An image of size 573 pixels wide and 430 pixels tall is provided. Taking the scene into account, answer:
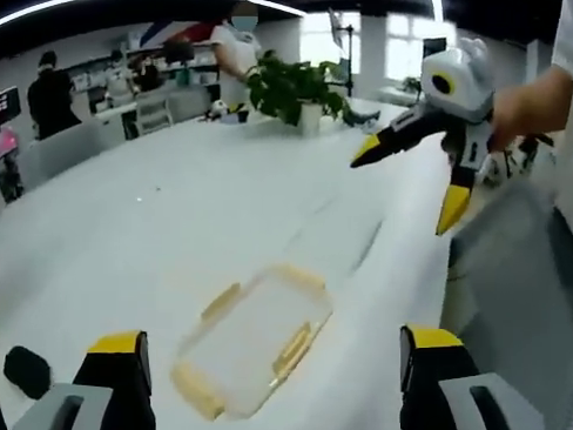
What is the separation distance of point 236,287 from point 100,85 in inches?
195.75

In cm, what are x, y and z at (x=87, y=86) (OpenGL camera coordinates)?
(-348.0, 230.2, -289.9)

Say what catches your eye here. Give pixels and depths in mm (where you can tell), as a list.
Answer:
- potted plant [298, 87]: 754 mm
- white table [163, 228]: 408 mm
- clear plastic food container [251, 340]

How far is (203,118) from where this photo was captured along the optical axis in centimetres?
117.8

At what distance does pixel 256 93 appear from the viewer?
771 millimetres

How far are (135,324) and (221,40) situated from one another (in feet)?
5.91

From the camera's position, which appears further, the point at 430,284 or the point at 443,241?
the point at 443,241

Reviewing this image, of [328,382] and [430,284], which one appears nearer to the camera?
[328,382]

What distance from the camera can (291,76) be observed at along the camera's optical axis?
763 millimetres

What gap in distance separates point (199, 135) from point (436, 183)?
0.83 metres

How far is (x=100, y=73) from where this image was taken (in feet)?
9.91

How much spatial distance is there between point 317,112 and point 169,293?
2.409ft

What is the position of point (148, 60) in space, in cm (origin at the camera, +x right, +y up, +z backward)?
(-273.7, 313.6, -374.8)

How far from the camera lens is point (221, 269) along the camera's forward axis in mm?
332

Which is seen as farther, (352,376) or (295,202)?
(295,202)

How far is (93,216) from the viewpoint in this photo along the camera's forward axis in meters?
0.44

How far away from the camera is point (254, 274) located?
326 mm

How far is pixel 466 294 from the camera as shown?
11.58 inches
